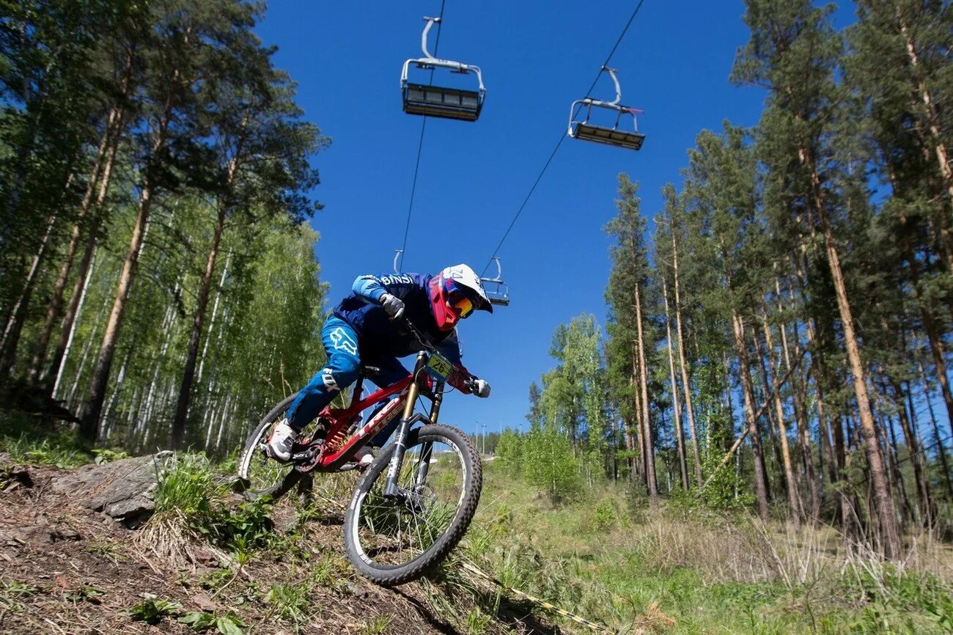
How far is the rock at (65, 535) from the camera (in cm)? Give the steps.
Endpoints: (49, 535), (80, 534)
Actual size ≈ 13.5 cm
Size in the image = √((80 - 49)² + (535 - 534)²) = 31 px
Focal length ≈ 500 px
Distance = focal length × actual size / size in the image = 500 × 13.5 / 31 = 217.7 cm
